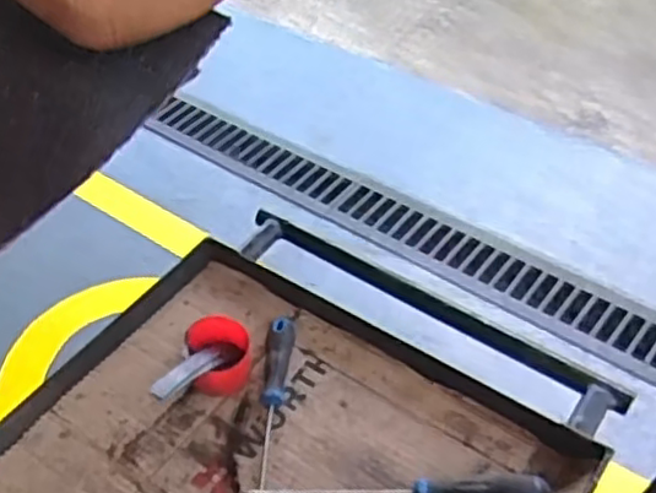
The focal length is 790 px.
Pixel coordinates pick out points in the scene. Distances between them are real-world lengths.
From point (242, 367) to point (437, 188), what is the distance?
1.401 metres

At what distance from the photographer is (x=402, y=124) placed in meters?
2.300

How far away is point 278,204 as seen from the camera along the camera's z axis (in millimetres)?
2090

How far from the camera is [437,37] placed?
8.574ft

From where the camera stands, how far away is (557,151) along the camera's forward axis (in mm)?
2137

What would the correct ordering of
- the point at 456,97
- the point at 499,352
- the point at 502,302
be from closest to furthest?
the point at 499,352, the point at 502,302, the point at 456,97

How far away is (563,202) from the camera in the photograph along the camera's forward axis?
202.2cm

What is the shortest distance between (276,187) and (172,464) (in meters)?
1.434

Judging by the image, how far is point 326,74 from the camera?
241.3cm

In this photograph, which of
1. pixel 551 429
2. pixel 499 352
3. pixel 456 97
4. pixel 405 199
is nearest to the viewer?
pixel 551 429

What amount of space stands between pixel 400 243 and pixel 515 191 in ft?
1.100

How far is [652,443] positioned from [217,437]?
3.749ft

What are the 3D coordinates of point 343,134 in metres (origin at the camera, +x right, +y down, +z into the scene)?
(0.044, -0.321, 2.282)

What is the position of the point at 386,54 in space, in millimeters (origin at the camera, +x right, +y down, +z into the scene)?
(184, -607, 2544)

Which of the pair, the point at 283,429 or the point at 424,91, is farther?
the point at 424,91

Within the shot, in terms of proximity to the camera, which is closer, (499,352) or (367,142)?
(499,352)

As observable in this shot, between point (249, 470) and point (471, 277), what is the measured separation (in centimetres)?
126.7

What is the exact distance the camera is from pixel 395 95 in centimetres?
241.3

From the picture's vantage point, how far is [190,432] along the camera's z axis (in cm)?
73.7

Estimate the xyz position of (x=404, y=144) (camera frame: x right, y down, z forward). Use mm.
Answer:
(210, -285, 2233)

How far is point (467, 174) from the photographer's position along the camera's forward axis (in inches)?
83.63

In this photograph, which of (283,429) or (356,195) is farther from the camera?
(356,195)

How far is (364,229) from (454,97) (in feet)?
1.951
